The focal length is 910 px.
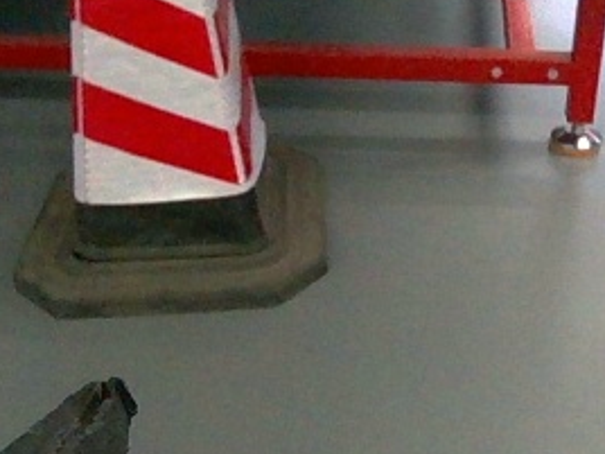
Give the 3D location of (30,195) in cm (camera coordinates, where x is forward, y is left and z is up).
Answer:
(129.9, 37.2, 4.5)

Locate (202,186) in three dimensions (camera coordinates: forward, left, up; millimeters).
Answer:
(1056, 113, 47)

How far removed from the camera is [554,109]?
145.7cm

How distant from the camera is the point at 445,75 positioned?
1293 millimetres

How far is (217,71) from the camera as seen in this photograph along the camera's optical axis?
39.53 inches

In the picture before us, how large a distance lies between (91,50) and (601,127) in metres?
0.807

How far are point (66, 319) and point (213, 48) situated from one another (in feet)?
1.136

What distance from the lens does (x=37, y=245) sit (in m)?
1.130

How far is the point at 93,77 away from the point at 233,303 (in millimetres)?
293

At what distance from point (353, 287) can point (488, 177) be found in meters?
0.324

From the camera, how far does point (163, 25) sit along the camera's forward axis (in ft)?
3.215

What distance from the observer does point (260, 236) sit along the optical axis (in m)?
1.094

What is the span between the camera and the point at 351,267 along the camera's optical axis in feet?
3.625

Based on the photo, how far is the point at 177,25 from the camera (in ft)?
3.216

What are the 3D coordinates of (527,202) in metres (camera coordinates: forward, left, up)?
(1.213, -0.308, 0.034)

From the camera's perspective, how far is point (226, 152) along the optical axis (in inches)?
41.04

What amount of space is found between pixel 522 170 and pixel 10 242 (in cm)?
69.9
